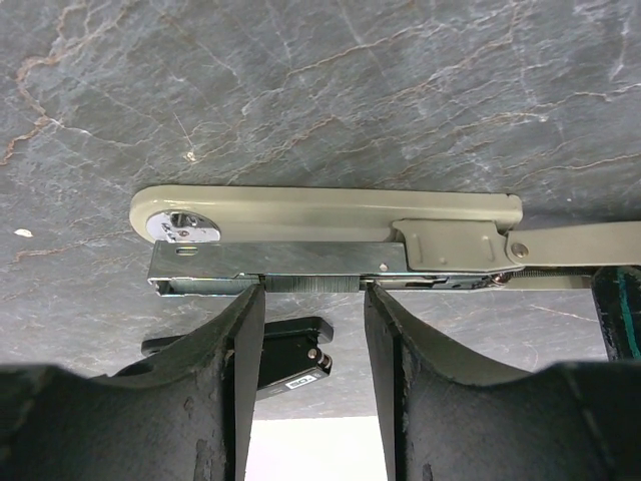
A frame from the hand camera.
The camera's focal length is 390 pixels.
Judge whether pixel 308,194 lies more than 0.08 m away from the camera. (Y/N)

Y

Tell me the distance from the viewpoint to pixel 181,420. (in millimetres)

It's about 57 mm away.

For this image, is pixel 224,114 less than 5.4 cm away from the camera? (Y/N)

N

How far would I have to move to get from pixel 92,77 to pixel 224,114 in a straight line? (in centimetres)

Roughly 3.6 cm.

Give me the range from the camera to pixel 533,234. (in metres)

Close to 0.145 m.

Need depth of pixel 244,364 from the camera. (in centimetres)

The depth is 10.4 cm.

